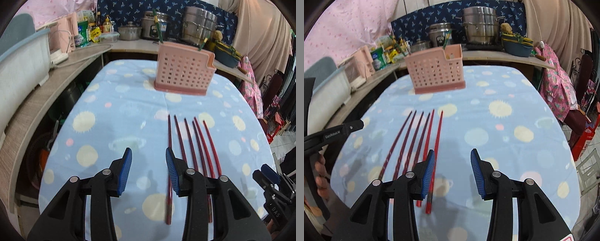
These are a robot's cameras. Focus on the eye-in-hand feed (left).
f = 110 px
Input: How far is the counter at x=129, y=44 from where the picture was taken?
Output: approximately 23.9 inches
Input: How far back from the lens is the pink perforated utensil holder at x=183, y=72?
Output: approximately 11.6 inches
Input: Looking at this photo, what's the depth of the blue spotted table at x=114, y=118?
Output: approximately 10.2 inches
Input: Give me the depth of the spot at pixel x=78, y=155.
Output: approximately 7.5 inches
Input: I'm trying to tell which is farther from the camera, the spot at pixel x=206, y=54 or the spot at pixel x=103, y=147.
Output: the spot at pixel x=206, y=54
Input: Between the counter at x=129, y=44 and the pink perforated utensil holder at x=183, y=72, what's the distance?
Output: approximately 20.3 inches
